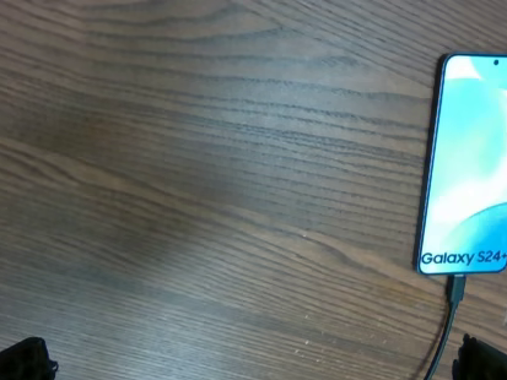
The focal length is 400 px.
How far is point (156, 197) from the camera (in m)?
0.268
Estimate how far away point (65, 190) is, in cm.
25.9
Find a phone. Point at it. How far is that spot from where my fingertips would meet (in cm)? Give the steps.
Where the fingertips would meet: pixel (240, 362), depth ≈ 9.5 cm
Phone: pixel (490, 85), depth ≈ 26.9 cm
Forward = object depth - fingertip depth = 26.9 - 9.5 = 17.4 cm
Right of the fingertips ≈ 16.9 cm
Down from the fingertips ≈ -12.7 cm
Straight-line distance = √(forward² + right² + down²) = √(17.4² + 16.9² + (-12.7)²) = 27.4 cm
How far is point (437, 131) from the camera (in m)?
0.275
